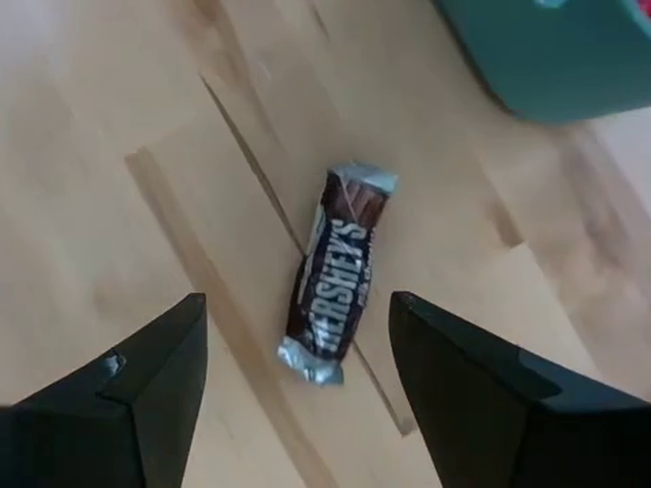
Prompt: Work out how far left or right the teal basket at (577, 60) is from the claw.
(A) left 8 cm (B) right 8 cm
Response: B

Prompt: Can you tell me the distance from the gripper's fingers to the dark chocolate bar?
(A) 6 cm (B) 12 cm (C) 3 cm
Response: A

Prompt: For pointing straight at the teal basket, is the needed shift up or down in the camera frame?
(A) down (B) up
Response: B

